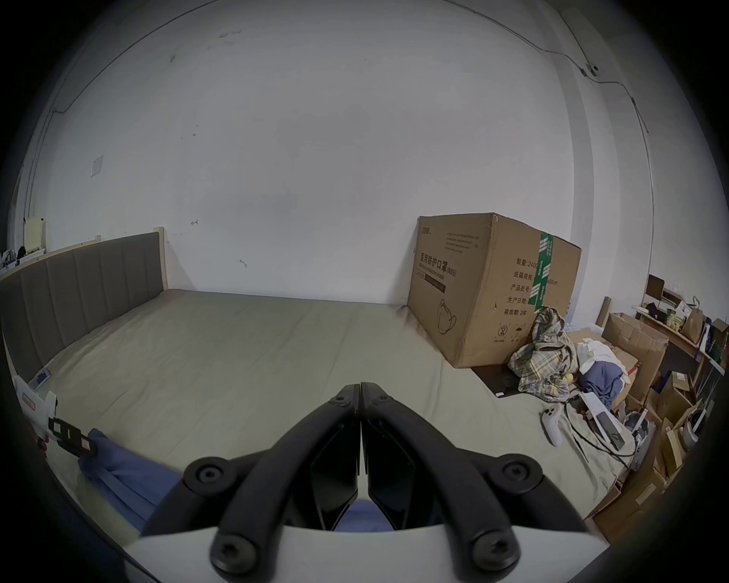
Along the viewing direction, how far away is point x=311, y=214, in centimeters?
102.3
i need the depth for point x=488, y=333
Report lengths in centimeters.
62.0
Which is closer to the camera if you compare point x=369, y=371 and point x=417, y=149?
point x=369, y=371
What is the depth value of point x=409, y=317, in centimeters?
104.6
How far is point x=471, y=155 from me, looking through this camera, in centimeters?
99.4
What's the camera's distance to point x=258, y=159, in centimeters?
89.6
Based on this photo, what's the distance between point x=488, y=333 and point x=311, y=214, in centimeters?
94.3
